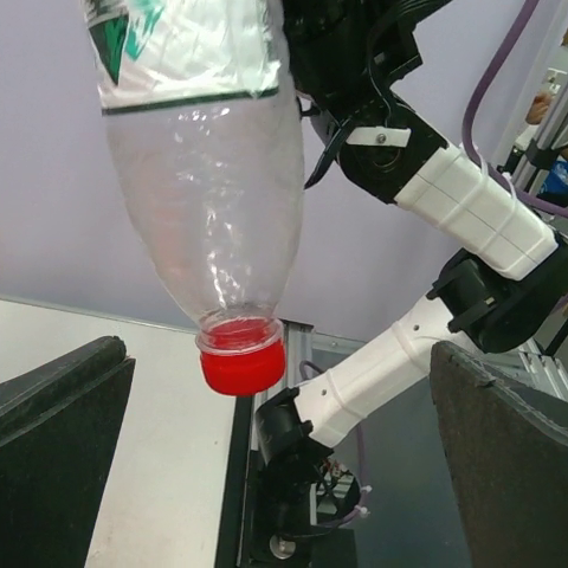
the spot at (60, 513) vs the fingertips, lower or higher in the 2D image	lower
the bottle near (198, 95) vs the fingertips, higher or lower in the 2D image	higher
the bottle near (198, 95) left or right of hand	left
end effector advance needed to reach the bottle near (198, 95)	1.8 in
